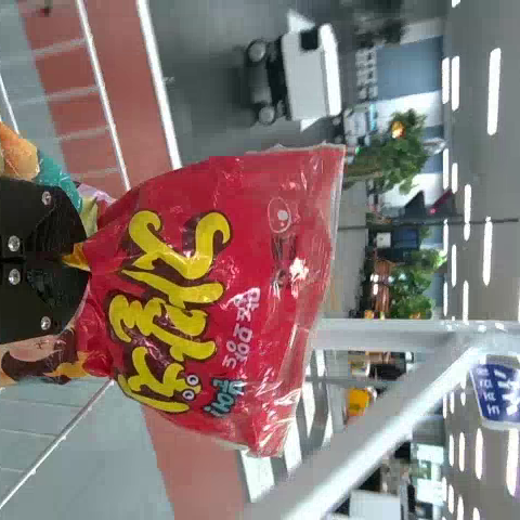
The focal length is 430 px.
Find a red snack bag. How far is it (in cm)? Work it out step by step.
Pixel: (210, 259)
Opposite edges: (82, 246), (319, 306)
Size in the image = √((319 - 82)² + (306 - 246)²) = 244 px
True size ≈ 11.3 cm
Distance from the camera = focal length × true size / size in the image = 430 × 11.3 / 244 = 19.9 cm
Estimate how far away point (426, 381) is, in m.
0.213
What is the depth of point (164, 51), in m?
2.389
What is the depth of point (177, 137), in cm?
253.5
